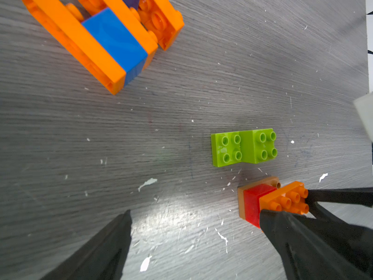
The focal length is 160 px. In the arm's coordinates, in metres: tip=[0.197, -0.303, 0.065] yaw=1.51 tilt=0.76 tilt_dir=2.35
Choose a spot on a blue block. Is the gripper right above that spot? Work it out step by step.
Blue block: at (115, 41)
Spot straight below the gripper: (168, 199)
Offset right in the image ~ -0.047 m
Offset up in the image ~ 0.103 m
Image right, in the arm's axes = (cos(yaw), sin(yaw)) = (cos(1.51), sin(1.51)) = (0.061, 0.998)
Image up, in the arm's axes = (-sin(yaw), cos(yaw)) = (-0.998, 0.061)
Move = offset right * image right + offset up * image up = -0.047 * (0.061, 0.998) + 0.103 * (-0.998, 0.061) = (-0.106, -0.041) m
Goal = tip + move = (0.197, -0.303) + (-0.106, -0.041) = (0.091, -0.344) m
Distance to move = sqrt((-0.106)**2 + (-0.041)**2) = 0.114 m
Lined up (within 0.02 m)? 0.114 >= 0.02, so no
